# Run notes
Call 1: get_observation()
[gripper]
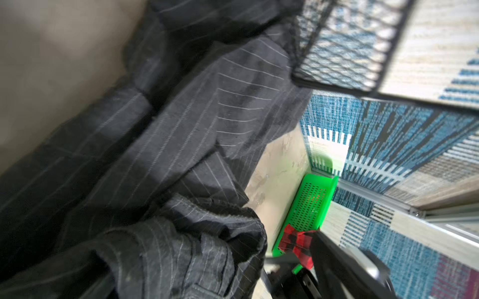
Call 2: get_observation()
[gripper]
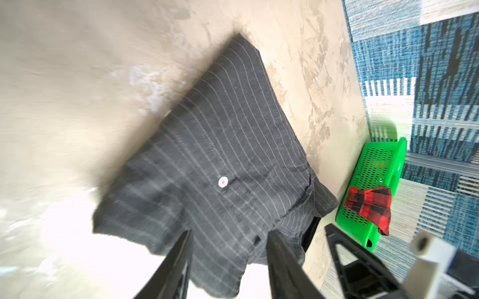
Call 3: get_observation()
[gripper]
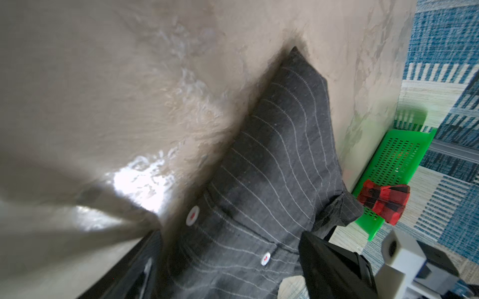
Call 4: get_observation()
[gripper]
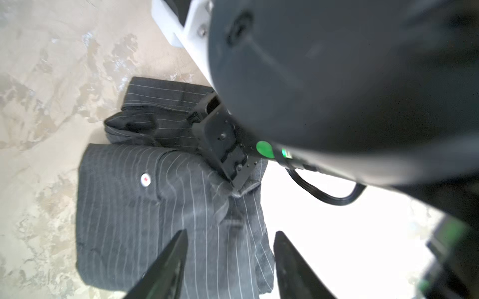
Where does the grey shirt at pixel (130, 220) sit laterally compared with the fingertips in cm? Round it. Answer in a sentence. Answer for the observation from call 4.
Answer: The TCP must translate sideways to align with the grey shirt at pixel (130, 220), by 12 cm left.
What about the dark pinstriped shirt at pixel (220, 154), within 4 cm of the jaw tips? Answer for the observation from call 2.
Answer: No
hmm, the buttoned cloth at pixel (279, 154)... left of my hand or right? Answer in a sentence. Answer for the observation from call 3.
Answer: Relative to the end effector, the buttoned cloth at pixel (279, 154) falls on the right.
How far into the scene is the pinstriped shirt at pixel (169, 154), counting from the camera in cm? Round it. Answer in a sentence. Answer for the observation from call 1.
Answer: From the lens, the pinstriped shirt at pixel (169, 154) is about 11 cm away.
